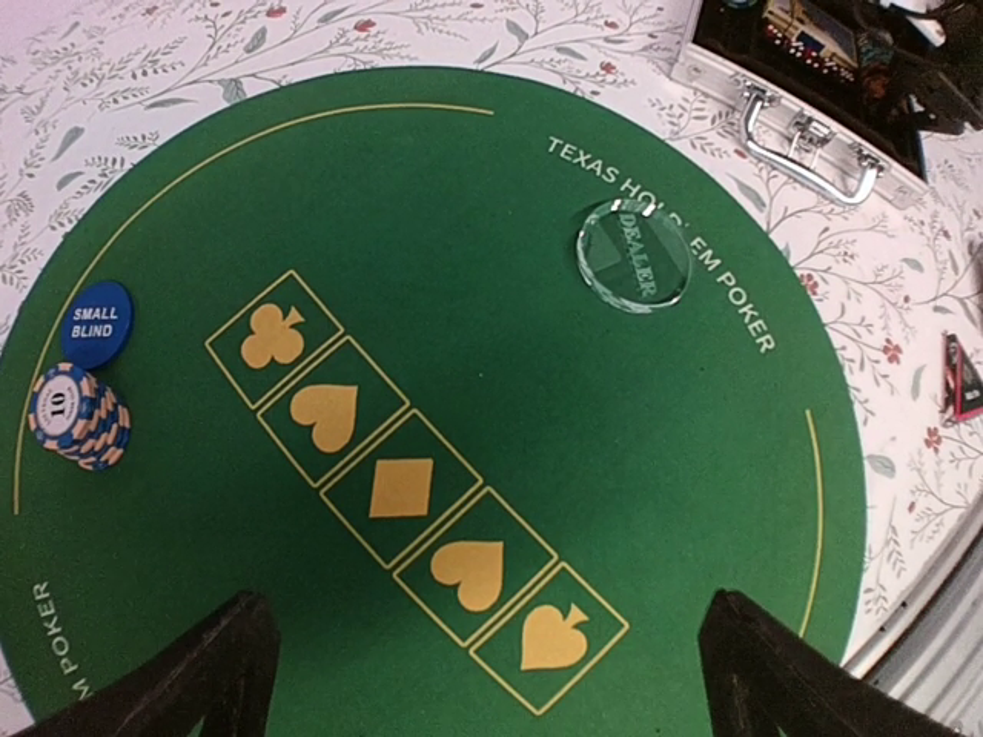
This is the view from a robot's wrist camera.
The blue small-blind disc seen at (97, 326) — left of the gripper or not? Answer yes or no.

Yes

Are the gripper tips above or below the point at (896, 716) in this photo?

Above

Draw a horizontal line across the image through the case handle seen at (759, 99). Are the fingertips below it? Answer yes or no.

Yes

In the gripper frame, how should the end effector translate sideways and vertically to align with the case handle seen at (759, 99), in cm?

Right by 17.0 centimetres, then up by 12.0 centimetres

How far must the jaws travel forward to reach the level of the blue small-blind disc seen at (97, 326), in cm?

13.9 centimetres

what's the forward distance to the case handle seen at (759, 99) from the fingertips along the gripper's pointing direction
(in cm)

25.5 centimetres

